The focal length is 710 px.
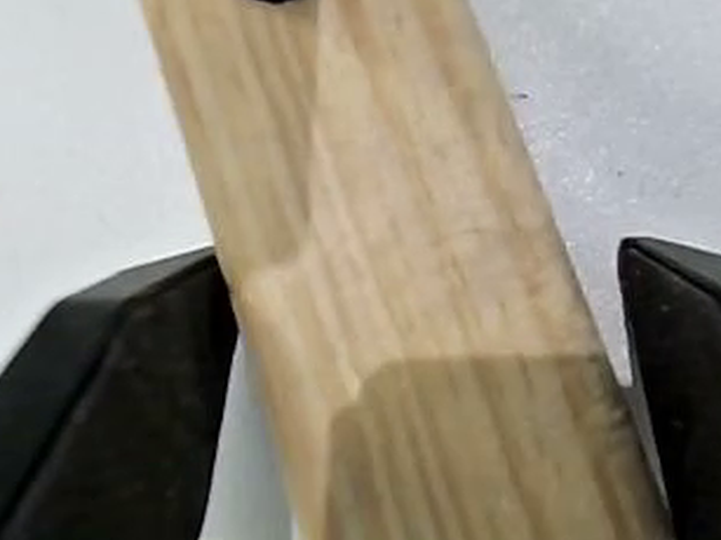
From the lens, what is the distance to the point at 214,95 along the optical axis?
9.5 cm

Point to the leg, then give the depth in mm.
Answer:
[405, 315], 85 mm

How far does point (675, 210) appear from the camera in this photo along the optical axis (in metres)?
0.099

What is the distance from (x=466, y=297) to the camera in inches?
3.30

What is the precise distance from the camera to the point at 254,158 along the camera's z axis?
9.2 centimetres

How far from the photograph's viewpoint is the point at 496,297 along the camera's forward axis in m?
0.083

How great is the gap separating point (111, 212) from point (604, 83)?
81 millimetres

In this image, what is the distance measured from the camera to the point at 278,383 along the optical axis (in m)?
0.090

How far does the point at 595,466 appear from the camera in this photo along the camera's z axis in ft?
0.259

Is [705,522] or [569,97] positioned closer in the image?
[705,522]

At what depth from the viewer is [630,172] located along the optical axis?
0.101m

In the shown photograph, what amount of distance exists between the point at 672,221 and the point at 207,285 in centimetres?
6.6

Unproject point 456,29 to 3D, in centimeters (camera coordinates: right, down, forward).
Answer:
(1.2, -3.1, 8.8)

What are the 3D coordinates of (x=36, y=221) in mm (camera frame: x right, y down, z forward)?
(-52, -8, 126)

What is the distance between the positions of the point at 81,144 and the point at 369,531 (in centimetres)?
8.1

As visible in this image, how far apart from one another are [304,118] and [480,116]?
2.2cm
